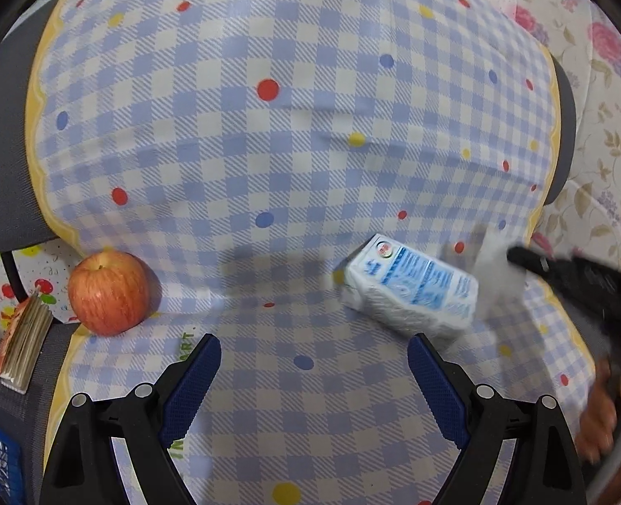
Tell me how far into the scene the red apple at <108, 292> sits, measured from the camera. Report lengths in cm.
It's about 15.7 centimeters away.
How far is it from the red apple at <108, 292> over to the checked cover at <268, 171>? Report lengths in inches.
roughly 6.2 inches
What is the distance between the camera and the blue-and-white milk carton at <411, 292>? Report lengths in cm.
It's about 18.8 centimeters away.
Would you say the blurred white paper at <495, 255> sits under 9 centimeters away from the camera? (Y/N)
N
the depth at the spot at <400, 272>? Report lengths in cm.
Looks like 20.3 centimeters.
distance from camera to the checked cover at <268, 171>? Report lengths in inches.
6.8 inches.
